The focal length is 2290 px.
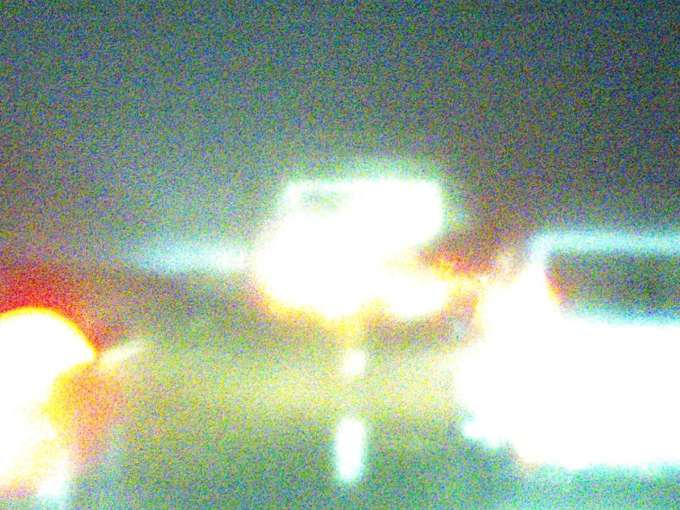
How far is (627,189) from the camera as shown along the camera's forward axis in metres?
13.4

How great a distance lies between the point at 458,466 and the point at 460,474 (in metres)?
0.13

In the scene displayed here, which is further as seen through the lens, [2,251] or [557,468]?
[557,468]

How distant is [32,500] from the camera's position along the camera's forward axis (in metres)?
10.8

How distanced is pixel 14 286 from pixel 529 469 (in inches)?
139

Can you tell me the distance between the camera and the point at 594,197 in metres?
13.5

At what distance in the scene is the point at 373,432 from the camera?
2100cm

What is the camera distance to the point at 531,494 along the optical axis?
13.1 metres

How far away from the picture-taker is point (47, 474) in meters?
10.8

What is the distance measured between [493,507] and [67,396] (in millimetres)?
2753

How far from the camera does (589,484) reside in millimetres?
13179

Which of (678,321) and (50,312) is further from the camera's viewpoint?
(678,321)

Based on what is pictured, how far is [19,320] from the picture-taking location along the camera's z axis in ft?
35.6

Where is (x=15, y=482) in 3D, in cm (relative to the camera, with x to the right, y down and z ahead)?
(-152, 106, 1072)

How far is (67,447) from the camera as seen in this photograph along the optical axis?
10737 millimetres

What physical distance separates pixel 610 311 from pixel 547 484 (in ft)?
3.54

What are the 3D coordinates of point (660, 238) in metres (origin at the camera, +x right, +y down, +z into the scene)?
(1.87, -0.10, 13.37)

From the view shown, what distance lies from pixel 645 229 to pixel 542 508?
1.72 meters

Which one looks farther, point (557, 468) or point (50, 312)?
point (557, 468)

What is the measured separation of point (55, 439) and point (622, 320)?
12.8ft

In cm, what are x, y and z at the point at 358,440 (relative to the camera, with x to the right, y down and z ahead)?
(17, 168, 2085)
